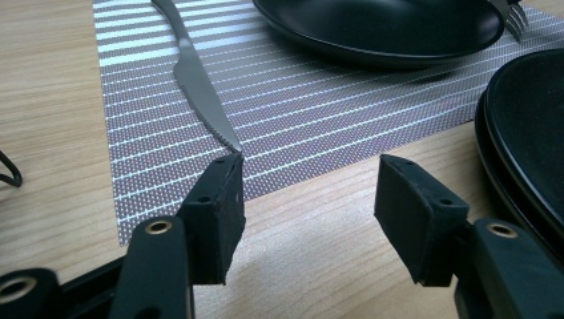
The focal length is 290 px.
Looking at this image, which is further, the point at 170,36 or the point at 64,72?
the point at 170,36

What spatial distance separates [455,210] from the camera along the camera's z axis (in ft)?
0.216

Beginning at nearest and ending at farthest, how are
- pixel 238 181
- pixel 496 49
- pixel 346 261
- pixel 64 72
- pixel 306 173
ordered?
pixel 238 181 → pixel 346 261 → pixel 306 173 → pixel 64 72 → pixel 496 49

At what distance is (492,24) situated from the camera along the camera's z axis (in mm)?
228

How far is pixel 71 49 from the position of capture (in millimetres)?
222

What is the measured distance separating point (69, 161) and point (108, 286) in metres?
0.115

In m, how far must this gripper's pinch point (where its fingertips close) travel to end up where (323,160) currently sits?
0.047

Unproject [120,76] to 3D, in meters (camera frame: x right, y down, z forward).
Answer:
(-0.114, -0.059, 0.201)

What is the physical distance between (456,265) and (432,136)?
0.411 feet

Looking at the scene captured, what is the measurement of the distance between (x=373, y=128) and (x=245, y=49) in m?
0.124

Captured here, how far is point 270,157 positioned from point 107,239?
0.276 ft

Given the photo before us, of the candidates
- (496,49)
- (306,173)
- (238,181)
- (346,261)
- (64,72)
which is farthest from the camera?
(496,49)

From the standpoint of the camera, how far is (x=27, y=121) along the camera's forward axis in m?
0.167

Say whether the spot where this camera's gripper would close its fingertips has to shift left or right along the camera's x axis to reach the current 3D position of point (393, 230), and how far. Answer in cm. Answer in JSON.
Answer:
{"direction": "right", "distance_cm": 2.3}

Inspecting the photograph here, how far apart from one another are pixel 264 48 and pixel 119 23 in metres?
0.135

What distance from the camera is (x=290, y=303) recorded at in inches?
4.26

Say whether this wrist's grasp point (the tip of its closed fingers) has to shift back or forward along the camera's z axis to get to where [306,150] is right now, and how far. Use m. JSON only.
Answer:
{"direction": "forward", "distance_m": 0.048}

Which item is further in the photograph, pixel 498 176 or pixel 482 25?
pixel 482 25

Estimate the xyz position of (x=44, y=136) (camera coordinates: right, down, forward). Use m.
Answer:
(-0.133, -0.014, 0.160)

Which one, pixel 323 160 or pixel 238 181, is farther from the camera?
pixel 323 160

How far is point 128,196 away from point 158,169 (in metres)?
0.019

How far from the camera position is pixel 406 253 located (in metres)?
0.079

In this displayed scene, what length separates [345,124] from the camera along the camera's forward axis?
178 millimetres

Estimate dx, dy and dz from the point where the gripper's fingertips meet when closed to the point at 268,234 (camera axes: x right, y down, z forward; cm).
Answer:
(-1.6, 2.5, 1.3)

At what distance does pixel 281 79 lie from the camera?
0.208 m

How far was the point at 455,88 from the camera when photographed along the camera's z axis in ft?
0.692

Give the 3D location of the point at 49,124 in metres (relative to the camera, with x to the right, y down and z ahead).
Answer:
(-0.135, -0.021, 0.166)
